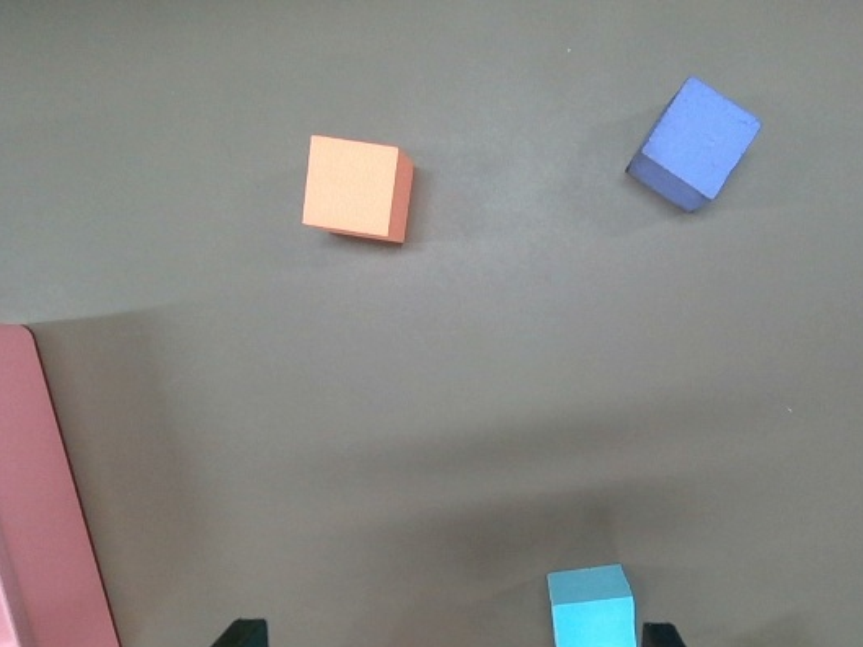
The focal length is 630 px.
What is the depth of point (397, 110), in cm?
47.8
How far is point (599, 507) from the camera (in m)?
0.521
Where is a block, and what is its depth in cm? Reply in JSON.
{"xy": [700, 137], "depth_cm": 41.8}
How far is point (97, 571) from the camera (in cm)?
53.5
